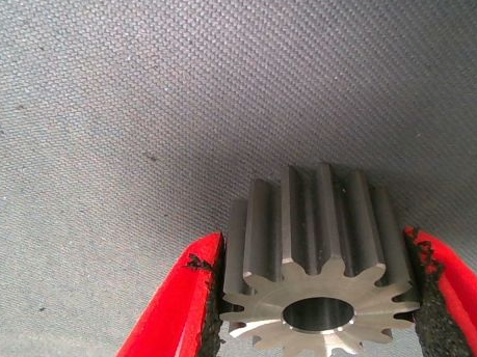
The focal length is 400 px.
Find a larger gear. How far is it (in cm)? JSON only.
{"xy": [317, 280], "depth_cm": 7.4}
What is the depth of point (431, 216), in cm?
9.8
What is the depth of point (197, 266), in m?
0.08
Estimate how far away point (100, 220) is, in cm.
9.8
